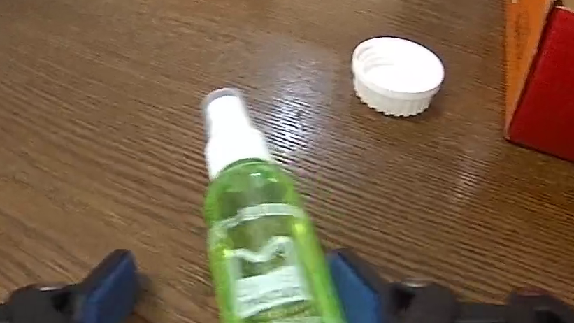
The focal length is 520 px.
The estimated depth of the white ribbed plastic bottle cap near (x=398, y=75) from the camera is 223 millimetres.
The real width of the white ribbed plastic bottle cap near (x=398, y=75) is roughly 40 millimetres.
